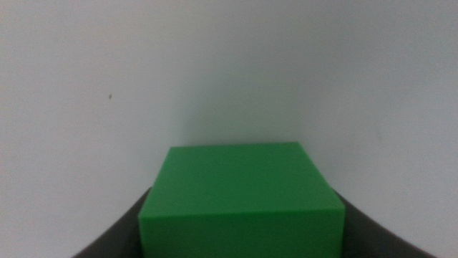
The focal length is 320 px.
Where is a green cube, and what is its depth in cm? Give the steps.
Location: (242, 201)
Endpoints: (145, 200), (339, 200)
Size in pixels = 339 - 145 = 194 px
Physical size ≈ 5.6 cm
Depth = focal length · physical size / size in pixels = 320 · 5.6 / 194 = 9.2 cm
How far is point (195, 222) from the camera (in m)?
0.085
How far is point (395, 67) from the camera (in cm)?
13.2
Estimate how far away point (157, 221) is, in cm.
8.4
